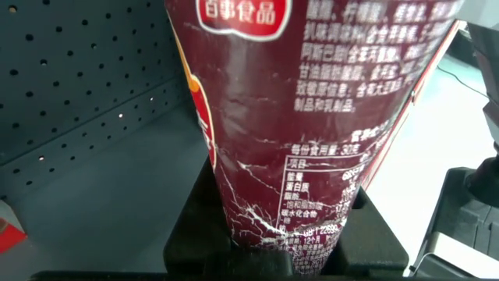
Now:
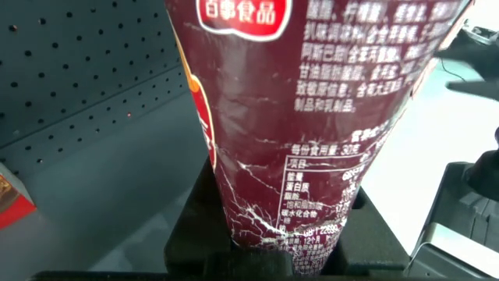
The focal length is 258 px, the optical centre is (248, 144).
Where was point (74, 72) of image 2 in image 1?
[65, 89]
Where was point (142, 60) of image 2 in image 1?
[138, 72]
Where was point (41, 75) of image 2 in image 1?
[29, 94]
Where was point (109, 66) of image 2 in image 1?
[103, 81]
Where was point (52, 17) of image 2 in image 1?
[41, 33]
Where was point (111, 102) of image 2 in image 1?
[106, 117]
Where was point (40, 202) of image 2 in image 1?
[32, 228]
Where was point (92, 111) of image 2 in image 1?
[85, 128]
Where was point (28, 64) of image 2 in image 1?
[15, 83]
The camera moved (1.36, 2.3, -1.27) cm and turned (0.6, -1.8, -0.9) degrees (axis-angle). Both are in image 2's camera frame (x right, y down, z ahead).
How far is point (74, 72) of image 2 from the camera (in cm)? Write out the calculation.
Match in image 1: (65, 89)
Lens distortion: small
With the camera's turn undone = (65, 89) rotated by (-0.6, 1.8, 0.9) degrees = (78, 90)
Disparity in y = 90 − 72 = 18 px
Pixels from centre = 90 − 144 = -54 px
Depth = (focal length × move down − pixels from centre × move ahead) / disparity = (258 × 2.3 − (-54) × (-1.27)) / 18 = (593.4 − 68.58) / 18 = 524.82 / 18 = 29.2 cm
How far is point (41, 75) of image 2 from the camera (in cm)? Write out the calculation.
Match in image 1: (29, 94)
Lens distortion: small
With the camera's turn undone = (29, 94) rotated by (-0.6, 1.8, 0.9) degrees = (44, 95)
Disparity in y = 95 − 75 = 20 px
Pixels from centre = 95 − 144 = -49 px
Depth = (focal length × move down − pixels from centre × move ahead) / disparity = (258 × 2.3 − (-49) × (-1.27)) / 20 = (593.4 − 62.23) / 20 = 531.17 / 20 = 26.6 cm
